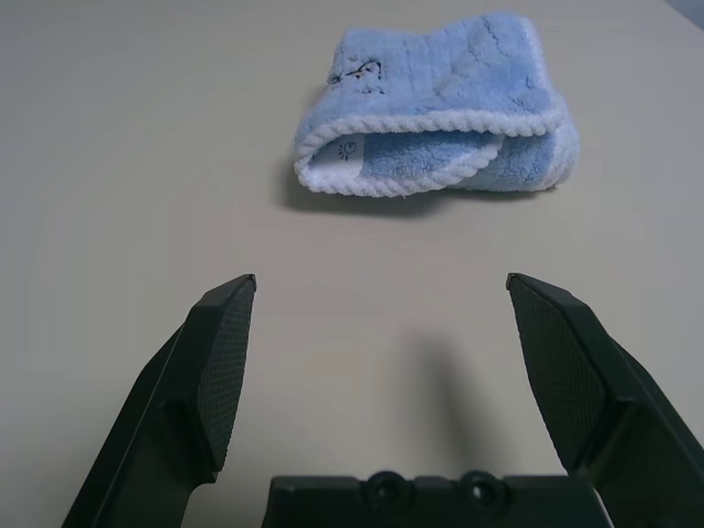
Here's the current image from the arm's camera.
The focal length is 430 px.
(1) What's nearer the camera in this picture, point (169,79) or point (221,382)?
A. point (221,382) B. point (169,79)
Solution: A.
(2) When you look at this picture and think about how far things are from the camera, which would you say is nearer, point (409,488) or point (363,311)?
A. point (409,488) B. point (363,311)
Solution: A.
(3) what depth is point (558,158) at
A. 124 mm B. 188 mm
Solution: B.
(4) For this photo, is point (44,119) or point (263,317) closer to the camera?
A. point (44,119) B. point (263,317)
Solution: B.
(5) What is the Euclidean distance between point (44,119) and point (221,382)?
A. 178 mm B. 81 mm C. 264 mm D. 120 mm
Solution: C.
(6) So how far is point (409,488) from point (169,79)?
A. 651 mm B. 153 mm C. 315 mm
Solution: C.
